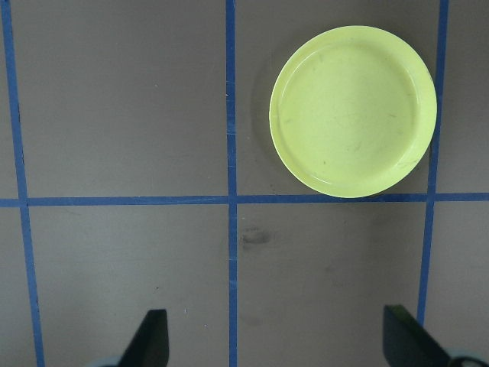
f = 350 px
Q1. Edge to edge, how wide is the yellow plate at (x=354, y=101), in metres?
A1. 0.185m

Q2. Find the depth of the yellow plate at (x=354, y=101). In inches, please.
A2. 15.8in

